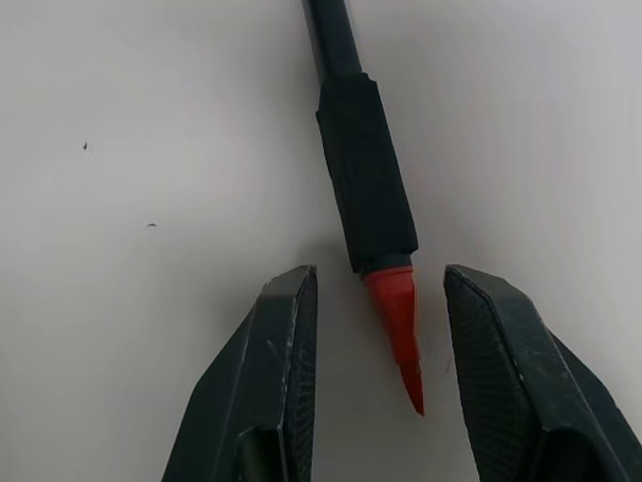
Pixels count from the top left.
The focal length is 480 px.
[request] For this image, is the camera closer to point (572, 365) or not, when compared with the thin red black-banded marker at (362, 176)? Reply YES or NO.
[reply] YES
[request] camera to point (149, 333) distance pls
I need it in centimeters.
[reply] Looks like 10.9 cm.
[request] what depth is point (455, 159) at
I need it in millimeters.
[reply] Around 127 mm.
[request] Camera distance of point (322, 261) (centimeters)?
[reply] Its depth is about 11.7 cm.
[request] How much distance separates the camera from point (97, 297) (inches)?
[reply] The camera is 4.4 in from point (97, 297).
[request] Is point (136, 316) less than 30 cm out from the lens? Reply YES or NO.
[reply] YES
